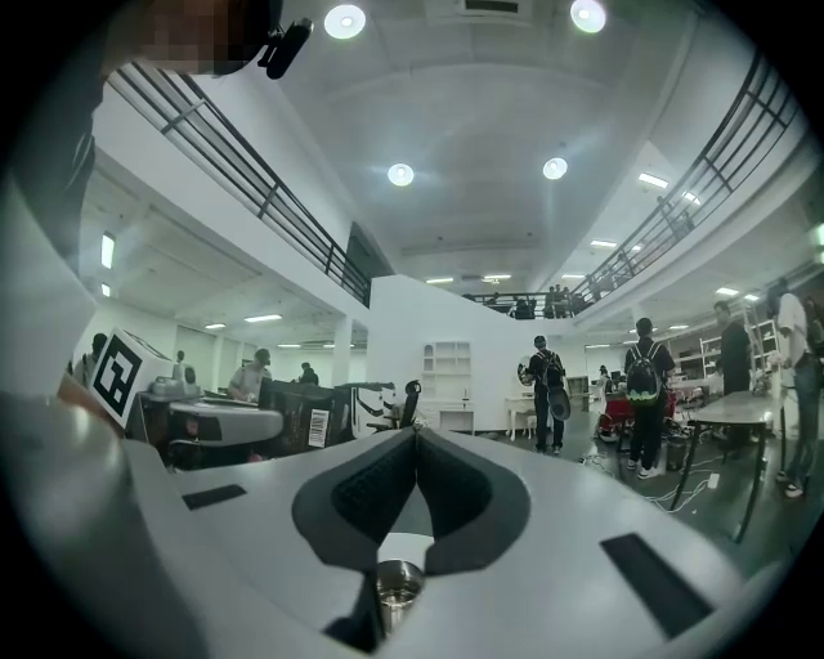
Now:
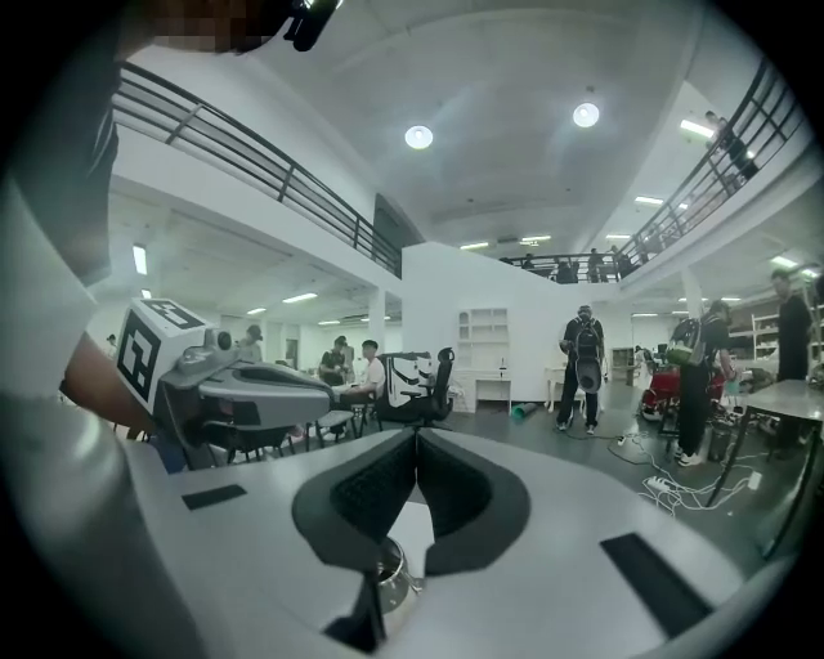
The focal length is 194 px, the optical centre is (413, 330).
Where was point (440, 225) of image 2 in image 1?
[409, 259]
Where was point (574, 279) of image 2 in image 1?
[531, 316]
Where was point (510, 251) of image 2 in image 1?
[473, 288]
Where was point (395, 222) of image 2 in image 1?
[367, 251]
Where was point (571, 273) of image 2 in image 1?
[528, 310]
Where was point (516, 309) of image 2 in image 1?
[478, 343]
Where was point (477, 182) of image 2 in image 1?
[447, 222]
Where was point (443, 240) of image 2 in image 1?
[411, 273]
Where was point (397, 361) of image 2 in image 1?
[362, 391]
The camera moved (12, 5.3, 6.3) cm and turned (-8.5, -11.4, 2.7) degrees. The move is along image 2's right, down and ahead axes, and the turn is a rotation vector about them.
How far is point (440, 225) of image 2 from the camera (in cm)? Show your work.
Same point in image 1: (409, 259)
Lens distortion: small
Without the rotation = (409, 259) rotated by (8.5, 11.4, -2.7) degrees = (445, 222)
Parallax in x = 445 - 440 = 5 px, too small to triangulate
Estimated depth ≈ 791.5 cm
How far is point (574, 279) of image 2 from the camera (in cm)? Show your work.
Same point in image 1: (531, 316)
Lens distortion: too large to triangulate
Estimated depth ≈ 573.2 cm
